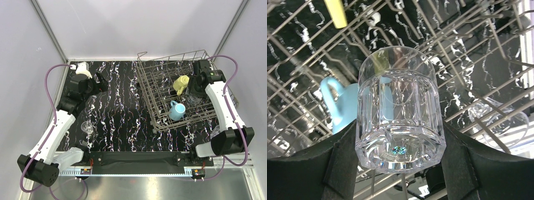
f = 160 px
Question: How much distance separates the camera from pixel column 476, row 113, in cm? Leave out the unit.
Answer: 37.7

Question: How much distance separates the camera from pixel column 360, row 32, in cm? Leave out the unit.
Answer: 29.6

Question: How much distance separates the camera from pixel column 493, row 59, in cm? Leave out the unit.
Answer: 33.3

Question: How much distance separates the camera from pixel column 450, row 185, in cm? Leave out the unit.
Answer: 10.3

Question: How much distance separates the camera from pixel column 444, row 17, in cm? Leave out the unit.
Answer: 29.7

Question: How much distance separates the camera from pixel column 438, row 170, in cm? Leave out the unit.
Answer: 39.7

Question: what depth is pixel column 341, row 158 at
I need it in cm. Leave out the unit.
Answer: 8.9

